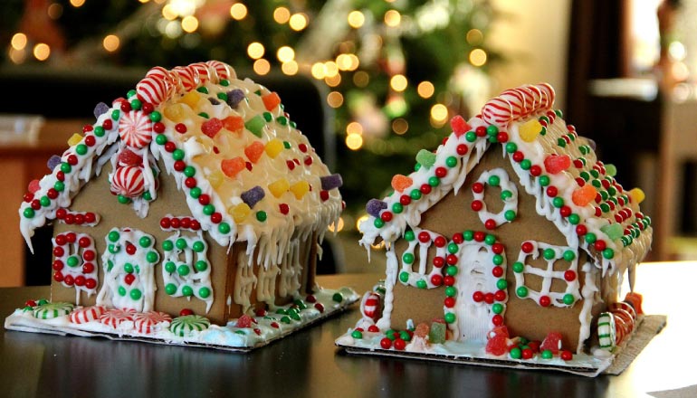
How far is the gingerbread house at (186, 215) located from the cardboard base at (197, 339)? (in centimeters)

8

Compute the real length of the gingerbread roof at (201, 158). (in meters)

0.19

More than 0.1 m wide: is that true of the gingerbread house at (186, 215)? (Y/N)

Y

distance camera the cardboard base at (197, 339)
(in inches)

44

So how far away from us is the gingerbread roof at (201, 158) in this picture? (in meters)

1.15

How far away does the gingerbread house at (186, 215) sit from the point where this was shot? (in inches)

45

